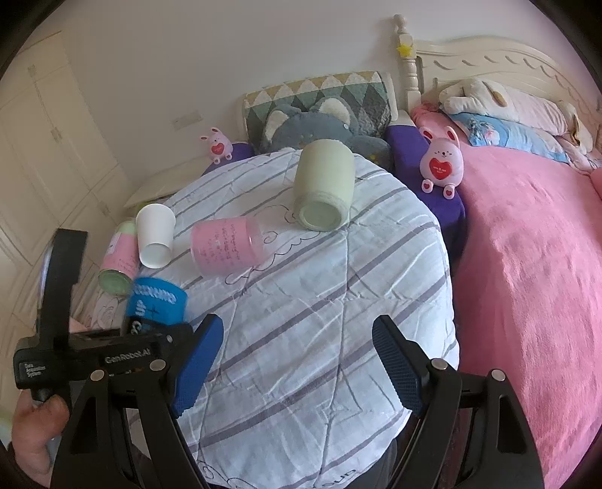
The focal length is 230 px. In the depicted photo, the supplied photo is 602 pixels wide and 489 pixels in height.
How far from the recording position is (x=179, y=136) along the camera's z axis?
4.122 feet

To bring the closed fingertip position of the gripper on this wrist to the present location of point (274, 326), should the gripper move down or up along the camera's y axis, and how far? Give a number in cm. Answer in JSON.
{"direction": "down", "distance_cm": 2.5}

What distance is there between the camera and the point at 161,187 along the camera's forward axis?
1.254 m

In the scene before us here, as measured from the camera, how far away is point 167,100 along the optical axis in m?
1.045

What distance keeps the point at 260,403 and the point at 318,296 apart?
0.109m

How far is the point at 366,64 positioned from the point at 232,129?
828 millimetres

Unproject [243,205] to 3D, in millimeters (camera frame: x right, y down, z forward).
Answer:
(-83, -80, 350)

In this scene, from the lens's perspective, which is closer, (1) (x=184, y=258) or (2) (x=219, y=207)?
(1) (x=184, y=258)

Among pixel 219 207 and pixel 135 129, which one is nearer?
pixel 219 207

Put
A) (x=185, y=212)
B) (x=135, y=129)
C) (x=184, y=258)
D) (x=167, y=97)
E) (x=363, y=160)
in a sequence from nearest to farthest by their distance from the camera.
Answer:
(x=184, y=258) < (x=363, y=160) < (x=185, y=212) < (x=167, y=97) < (x=135, y=129)

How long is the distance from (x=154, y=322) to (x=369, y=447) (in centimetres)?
21.1

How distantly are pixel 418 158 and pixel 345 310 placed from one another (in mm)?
571

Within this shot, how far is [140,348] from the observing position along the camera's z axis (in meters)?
0.119

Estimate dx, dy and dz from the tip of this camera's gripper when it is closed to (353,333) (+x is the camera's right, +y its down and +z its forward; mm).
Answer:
(45, 25, 50)

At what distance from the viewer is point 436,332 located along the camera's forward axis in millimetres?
168

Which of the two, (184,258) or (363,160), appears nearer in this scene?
(184,258)

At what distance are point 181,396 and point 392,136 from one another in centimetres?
88.1

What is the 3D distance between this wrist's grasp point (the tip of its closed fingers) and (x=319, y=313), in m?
0.073

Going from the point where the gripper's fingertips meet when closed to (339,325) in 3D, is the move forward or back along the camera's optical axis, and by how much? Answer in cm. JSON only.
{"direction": "forward", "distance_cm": 5.7}

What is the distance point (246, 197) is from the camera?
36.5 centimetres

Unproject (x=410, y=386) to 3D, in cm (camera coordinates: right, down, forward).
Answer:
(4.3, 4.9, 7.1)

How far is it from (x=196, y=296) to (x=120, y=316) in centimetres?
15.0

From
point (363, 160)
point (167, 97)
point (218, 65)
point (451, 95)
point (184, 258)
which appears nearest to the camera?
point (184, 258)

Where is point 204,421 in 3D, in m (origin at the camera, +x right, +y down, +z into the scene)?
(-0.080, 0.142, 0.152)

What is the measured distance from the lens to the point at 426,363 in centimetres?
7.3

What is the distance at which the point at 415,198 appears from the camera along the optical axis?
273 mm

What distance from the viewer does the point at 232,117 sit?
3.679 feet
